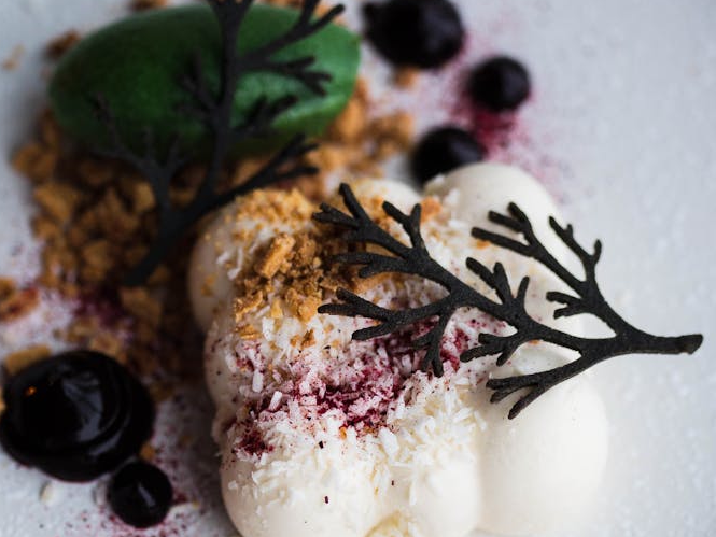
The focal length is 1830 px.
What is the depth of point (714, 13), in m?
0.409
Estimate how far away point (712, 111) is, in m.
0.403
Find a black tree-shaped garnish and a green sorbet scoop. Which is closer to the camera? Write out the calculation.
Black tree-shaped garnish: at (503, 301), depth ≈ 34.2 cm
Green sorbet scoop: at (165, 62), depth ≈ 38.0 cm
Compare the depths: 34.2 < 38.0
Closer to the camera: black tree-shaped garnish
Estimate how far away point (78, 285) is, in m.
0.391
